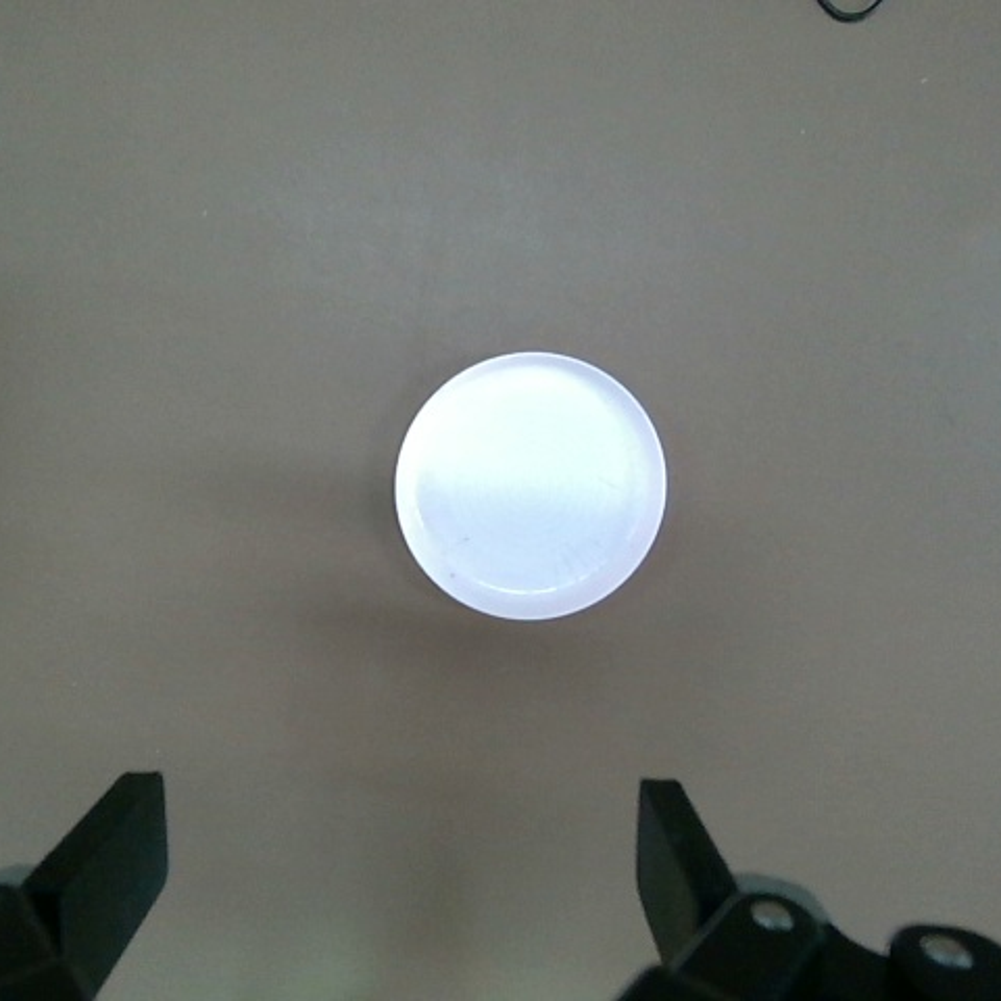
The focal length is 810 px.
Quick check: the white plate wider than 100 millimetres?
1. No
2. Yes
2
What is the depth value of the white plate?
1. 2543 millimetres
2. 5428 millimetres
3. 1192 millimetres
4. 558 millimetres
4
